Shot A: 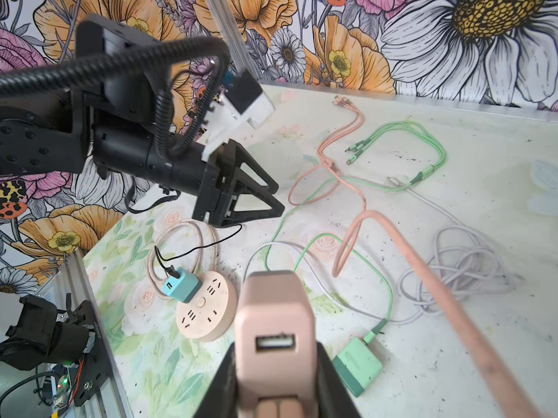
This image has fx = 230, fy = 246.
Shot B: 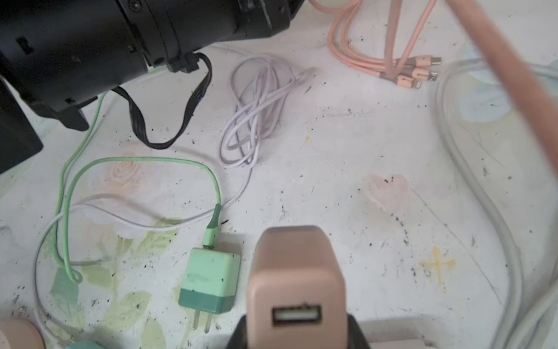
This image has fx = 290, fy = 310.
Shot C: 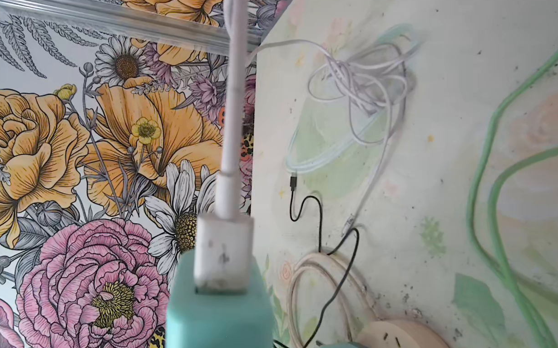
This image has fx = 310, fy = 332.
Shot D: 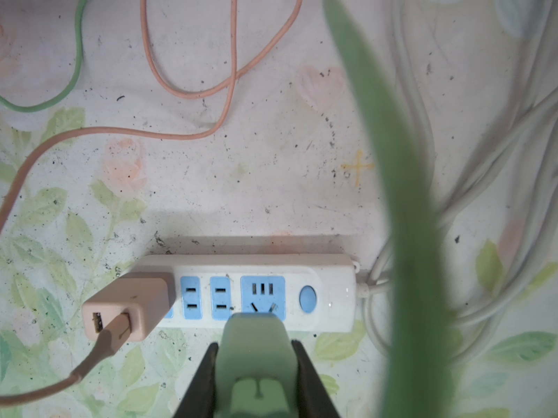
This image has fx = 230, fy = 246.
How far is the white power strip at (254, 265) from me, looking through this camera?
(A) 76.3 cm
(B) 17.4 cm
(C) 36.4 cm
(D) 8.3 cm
B
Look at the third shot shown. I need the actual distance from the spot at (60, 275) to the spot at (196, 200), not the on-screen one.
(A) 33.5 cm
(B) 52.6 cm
A
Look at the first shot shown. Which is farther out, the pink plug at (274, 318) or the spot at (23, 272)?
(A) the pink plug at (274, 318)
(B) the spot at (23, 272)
B
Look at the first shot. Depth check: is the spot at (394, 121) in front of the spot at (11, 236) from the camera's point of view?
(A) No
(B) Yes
B
